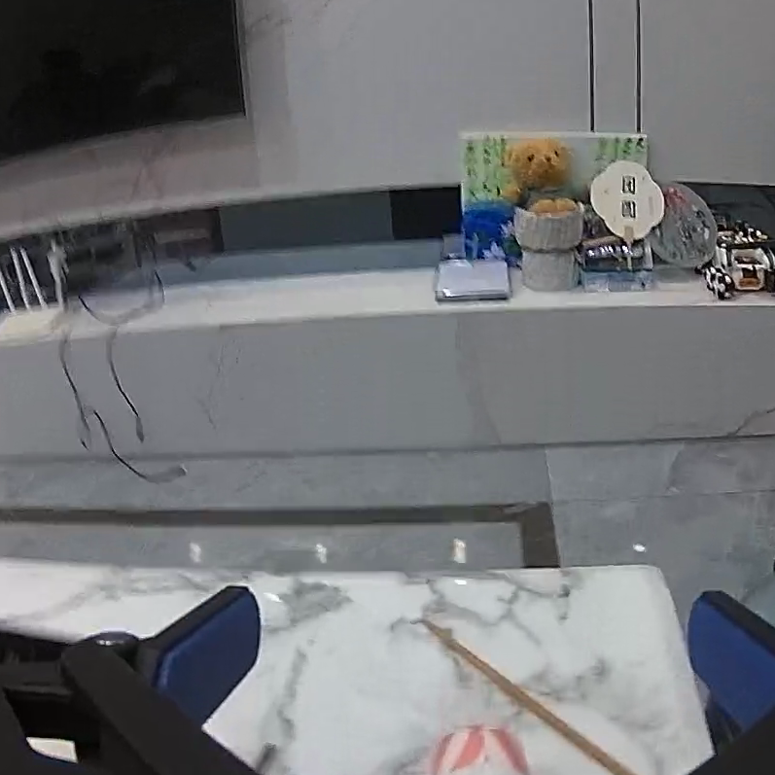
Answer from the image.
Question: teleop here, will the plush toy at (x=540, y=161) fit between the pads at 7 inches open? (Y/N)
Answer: Y

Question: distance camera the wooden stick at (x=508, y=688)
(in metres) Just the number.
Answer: 0.463

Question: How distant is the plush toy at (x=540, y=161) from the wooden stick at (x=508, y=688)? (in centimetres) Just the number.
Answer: 113.7

